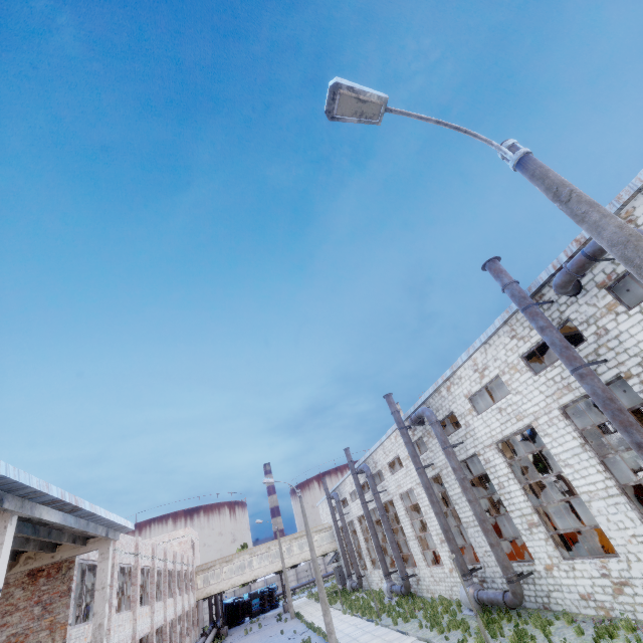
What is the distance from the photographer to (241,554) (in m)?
44.4

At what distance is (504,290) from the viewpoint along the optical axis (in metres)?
13.6

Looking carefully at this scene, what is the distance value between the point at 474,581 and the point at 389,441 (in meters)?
10.4

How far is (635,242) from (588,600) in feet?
56.5

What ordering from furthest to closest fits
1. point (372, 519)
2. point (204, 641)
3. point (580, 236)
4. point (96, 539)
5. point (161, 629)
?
point (204, 641)
point (372, 519)
point (161, 629)
point (96, 539)
point (580, 236)

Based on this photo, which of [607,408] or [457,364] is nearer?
[607,408]

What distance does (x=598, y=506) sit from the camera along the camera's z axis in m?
12.2

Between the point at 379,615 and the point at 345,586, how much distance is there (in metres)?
26.3

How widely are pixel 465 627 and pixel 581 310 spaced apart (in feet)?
52.4

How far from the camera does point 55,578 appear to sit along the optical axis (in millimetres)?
12359

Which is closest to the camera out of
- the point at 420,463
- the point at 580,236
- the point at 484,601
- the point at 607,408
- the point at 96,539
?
the point at 607,408

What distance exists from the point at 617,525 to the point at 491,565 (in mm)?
8765

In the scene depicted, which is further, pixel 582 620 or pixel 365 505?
pixel 365 505

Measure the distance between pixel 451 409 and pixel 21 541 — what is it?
783 inches

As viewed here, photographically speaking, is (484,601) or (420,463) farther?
(420,463)

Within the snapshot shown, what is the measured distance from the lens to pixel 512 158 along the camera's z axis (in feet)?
14.7

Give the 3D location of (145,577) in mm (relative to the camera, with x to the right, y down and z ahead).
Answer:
(-12383, 17957, 22578)

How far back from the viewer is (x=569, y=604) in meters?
13.8

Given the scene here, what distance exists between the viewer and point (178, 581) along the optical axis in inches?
1291

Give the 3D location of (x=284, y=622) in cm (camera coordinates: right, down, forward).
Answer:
(-397, 3258, 3481)

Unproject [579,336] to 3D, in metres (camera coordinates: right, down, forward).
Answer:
(17.65, 1.00, 22.02)

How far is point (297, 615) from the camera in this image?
1336 inches

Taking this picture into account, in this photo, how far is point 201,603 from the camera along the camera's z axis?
4469 cm
